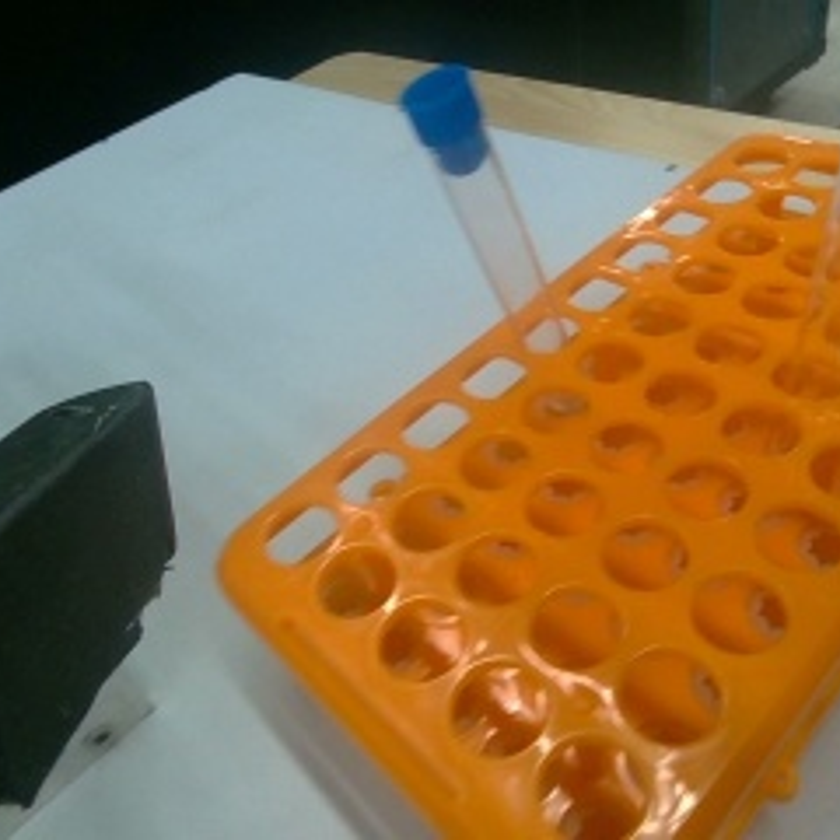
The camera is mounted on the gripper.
### In this image, is the blue-capped tube located at <439, 99> narrower than 3 cm?
yes

### depth from camera for the blue-capped tube located at <439, 99>
Report lengths in cm. Roughly is fine.
16 cm

